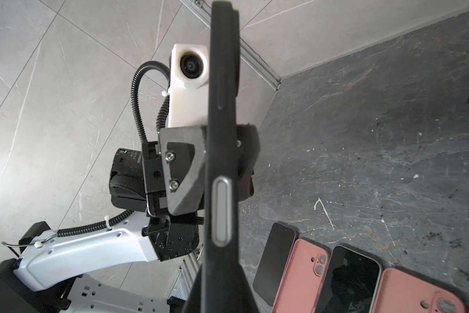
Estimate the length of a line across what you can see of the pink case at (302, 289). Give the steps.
True size ≈ 7.4 cm
Edges: (280, 283), (319, 295)
Size in pixels = √((319 - 280)² + (295 - 283)²) = 41 px
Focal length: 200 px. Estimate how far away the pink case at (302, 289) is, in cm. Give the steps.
Depth = focal length × true size / size in pixels = 200 × 7.4 / 41 = 36.1 cm
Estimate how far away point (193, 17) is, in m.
0.69
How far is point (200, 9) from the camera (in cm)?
67.3
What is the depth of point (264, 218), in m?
0.52
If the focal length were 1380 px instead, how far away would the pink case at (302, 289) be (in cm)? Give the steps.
Depth = focal length × true size / size in pixels = 1380 × 7.4 / 41 = 249.1 cm
